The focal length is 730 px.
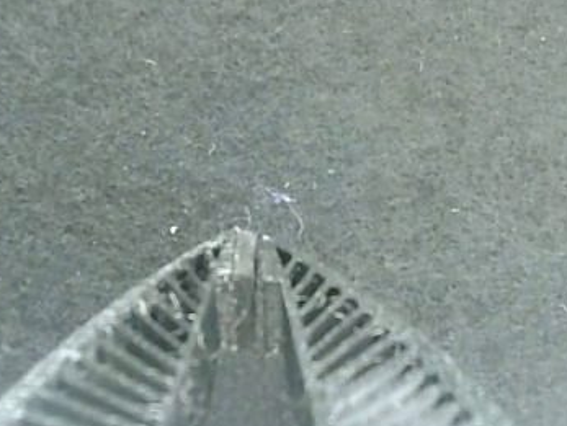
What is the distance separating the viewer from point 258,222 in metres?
0.14

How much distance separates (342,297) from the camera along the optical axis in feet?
0.38

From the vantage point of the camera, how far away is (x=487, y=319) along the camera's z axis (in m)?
0.15

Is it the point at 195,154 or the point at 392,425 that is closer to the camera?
the point at 392,425

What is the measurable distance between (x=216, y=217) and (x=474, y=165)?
53 mm

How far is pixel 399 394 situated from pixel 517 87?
77 millimetres

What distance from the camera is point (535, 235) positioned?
14.7 centimetres

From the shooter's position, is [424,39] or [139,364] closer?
[139,364]

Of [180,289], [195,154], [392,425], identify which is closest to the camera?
[392,425]

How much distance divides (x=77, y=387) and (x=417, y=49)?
3.63 inches

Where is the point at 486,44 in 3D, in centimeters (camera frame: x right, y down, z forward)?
(4.2, -3.5, 14.9)

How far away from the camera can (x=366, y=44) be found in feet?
0.49

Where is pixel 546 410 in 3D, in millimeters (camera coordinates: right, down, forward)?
(51, 38, 146)

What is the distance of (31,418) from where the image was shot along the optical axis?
0.10 metres

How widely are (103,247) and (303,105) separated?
4.7 centimetres

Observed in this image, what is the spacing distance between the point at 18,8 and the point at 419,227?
9.0 cm

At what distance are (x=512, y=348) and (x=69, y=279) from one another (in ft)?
0.28

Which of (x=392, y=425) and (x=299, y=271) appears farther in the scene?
(x=299, y=271)

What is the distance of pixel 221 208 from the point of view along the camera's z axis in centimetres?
14.1

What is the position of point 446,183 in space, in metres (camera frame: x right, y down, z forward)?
(0.033, -0.006, 0.147)

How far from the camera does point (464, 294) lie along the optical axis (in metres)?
0.15

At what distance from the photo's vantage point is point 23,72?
5.56 inches

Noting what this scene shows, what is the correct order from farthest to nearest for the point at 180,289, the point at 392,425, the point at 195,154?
the point at 195,154 → the point at 180,289 → the point at 392,425
